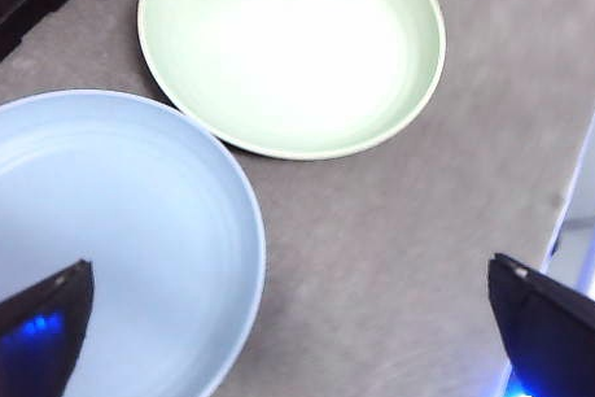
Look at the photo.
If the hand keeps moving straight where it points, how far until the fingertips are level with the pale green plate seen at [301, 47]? Something like 11.5 in.
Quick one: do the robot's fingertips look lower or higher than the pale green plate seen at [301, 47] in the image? In the image, the robot's fingertips appear lower than the pale green plate seen at [301, 47].
